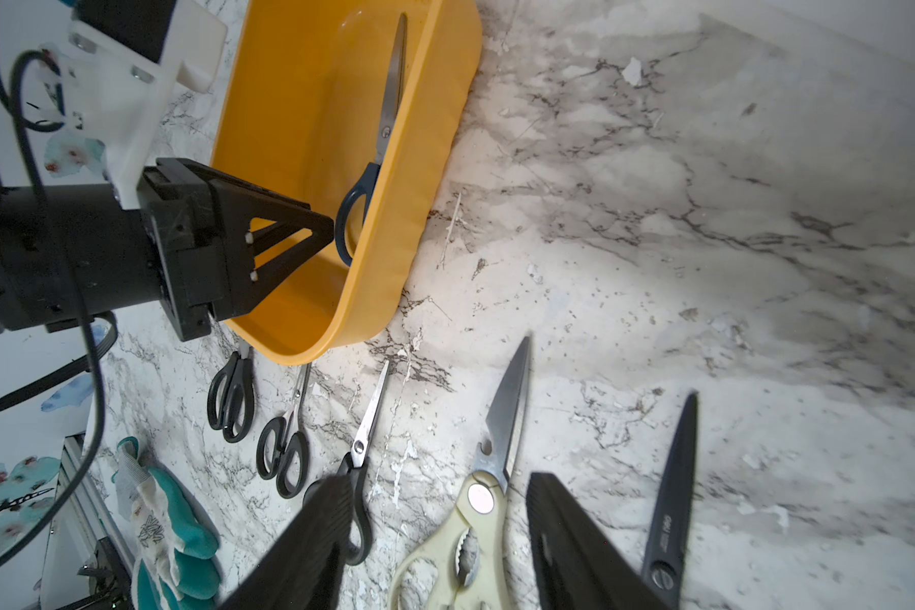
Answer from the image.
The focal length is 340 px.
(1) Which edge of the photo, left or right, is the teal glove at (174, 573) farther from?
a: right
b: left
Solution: a
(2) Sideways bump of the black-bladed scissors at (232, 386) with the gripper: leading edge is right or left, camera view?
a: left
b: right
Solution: a
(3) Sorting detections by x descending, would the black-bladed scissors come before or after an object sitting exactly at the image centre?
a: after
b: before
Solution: a
